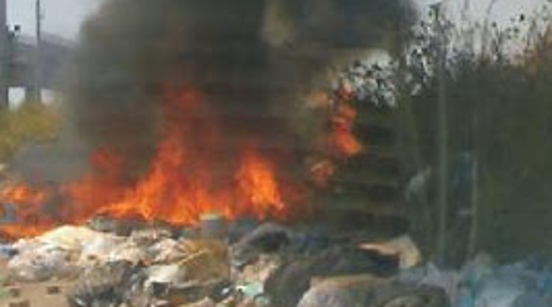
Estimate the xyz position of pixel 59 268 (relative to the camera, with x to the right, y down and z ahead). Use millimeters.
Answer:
(-2213, 1176, 16349)

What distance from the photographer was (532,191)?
12720mm

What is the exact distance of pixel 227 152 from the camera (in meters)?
18.6

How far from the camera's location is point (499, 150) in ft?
44.0

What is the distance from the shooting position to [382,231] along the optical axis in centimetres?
1509

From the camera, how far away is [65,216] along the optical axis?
2085 cm

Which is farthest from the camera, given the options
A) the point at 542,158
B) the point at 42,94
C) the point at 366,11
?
the point at 42,94

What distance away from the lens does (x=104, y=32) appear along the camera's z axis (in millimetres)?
20508

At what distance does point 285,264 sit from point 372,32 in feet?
14.6

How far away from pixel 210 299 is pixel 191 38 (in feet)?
21.3

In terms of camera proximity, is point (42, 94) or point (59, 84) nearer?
point (59, 84)

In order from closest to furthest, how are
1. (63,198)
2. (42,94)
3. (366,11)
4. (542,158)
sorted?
1. (542,158)
2. (366,11)
3. (63,198)
4. (42,94)

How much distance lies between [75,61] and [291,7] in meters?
4.15

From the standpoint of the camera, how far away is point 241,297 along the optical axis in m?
13.3

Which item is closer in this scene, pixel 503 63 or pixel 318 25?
pixel 503 63

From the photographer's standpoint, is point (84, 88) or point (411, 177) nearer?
point (411, 177)

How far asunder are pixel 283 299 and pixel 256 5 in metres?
7.06

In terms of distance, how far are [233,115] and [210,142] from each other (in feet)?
1.48

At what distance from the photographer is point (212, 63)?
754 inches

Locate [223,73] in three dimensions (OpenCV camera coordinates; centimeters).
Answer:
(-63, -95, 1908)

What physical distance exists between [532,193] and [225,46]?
7209 mm

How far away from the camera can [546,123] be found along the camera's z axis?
43.0ft

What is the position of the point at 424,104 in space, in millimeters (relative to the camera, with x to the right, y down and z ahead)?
(1325, -438, 14431)
